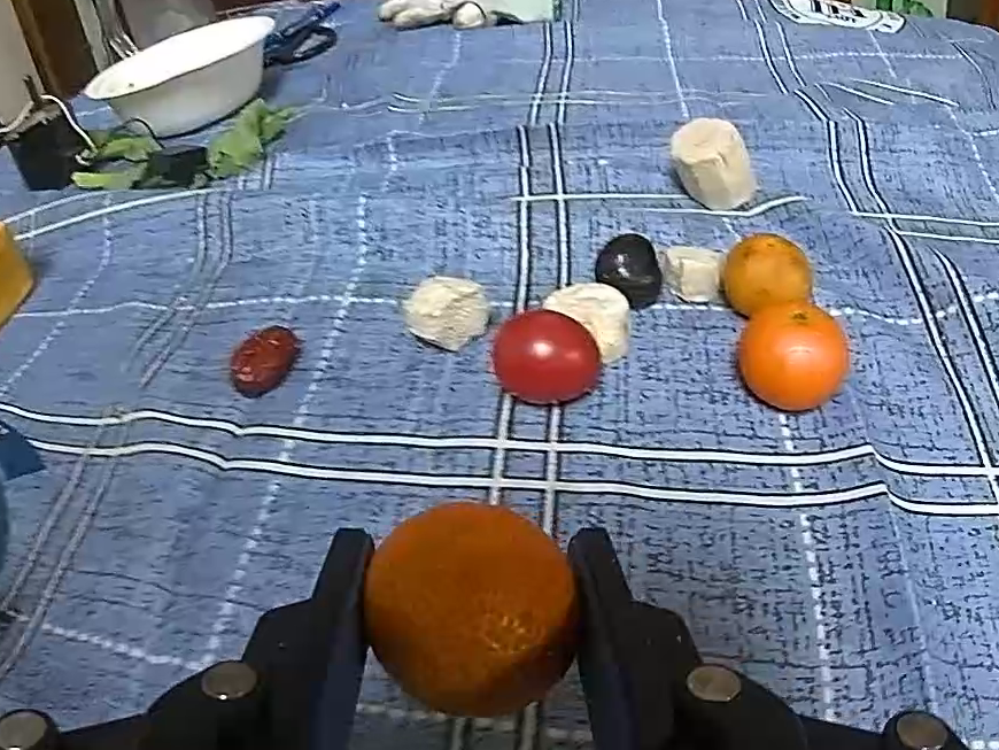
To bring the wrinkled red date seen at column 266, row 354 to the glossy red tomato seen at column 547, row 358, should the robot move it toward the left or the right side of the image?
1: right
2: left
1
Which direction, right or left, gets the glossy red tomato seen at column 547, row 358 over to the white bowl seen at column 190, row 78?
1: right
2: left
2
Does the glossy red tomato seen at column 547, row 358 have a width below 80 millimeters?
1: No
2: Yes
2
